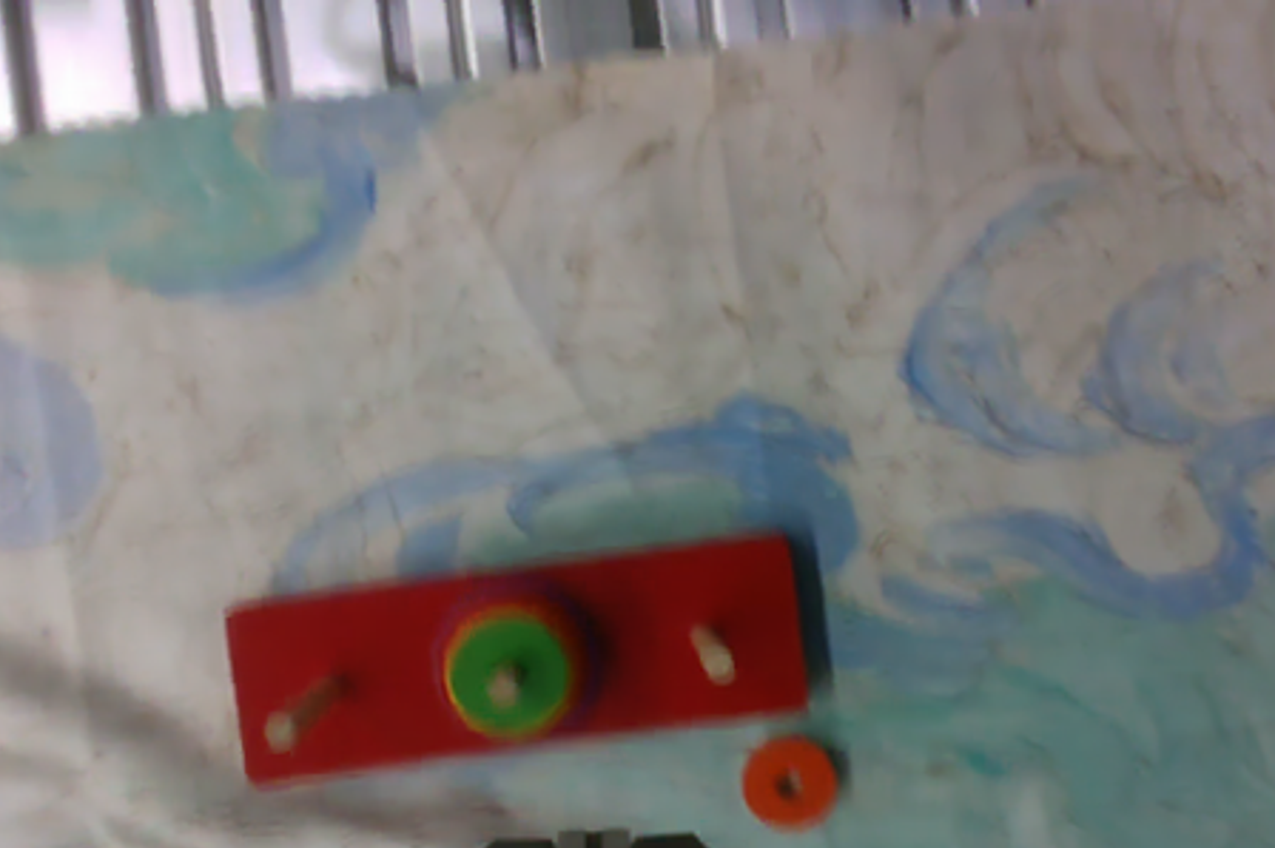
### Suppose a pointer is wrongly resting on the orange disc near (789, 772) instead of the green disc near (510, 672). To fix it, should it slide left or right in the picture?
Left

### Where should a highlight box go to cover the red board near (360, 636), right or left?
Left

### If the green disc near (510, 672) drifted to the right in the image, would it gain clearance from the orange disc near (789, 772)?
No

